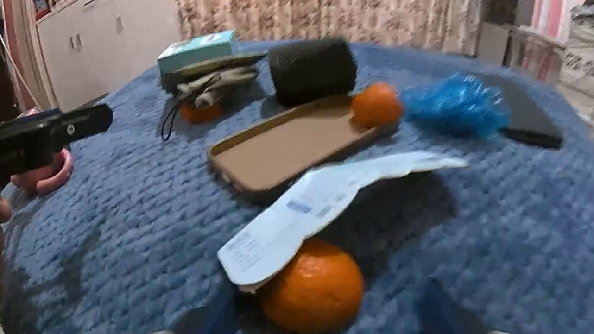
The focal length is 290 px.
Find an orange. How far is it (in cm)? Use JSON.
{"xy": [312, 288], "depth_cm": 10.5}
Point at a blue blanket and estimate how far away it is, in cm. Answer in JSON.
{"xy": [490, 261], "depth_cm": 13.6}
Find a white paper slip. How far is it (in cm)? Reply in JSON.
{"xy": [328, 199], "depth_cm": 12.1}
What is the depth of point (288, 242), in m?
0.112
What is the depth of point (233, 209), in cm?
16.5
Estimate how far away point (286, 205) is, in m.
0.136
